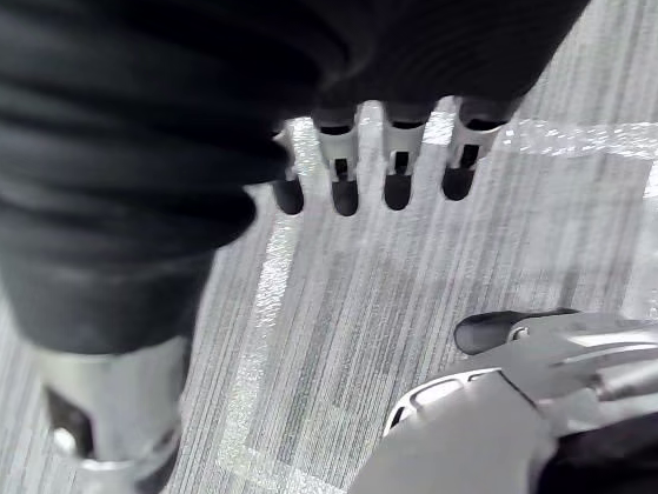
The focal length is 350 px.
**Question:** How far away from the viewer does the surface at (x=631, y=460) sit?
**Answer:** 13.9 centimetres

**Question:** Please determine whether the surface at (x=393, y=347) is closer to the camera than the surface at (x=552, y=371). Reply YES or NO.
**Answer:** NO

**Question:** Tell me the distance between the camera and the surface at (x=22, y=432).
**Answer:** 81.2 centimetres

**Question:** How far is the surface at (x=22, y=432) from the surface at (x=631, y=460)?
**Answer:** 113.6 centimetres

